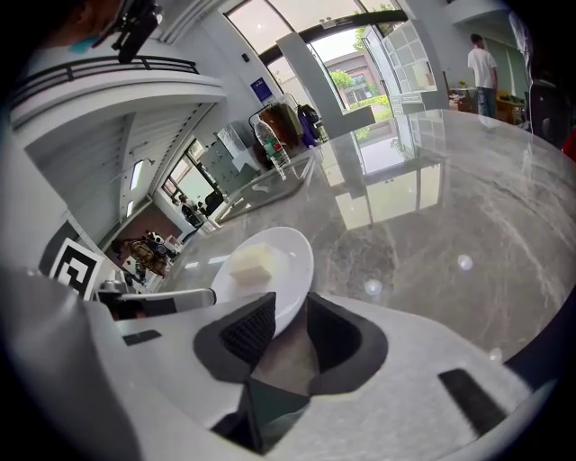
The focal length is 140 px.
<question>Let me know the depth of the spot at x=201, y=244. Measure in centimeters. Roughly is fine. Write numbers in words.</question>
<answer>Thirty-eight centimetres</answer>
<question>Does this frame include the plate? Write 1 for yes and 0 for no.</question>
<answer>1</answer>
